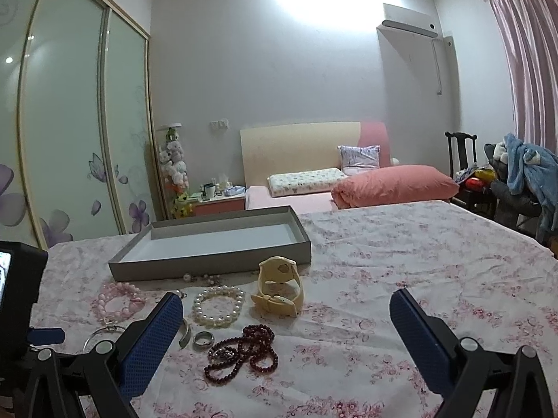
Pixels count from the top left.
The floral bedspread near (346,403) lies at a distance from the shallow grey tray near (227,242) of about 37 cm.
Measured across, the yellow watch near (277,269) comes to 6 cm.
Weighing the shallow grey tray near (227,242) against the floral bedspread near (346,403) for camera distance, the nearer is the floral bedspread.
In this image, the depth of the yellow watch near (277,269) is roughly 30 cm.
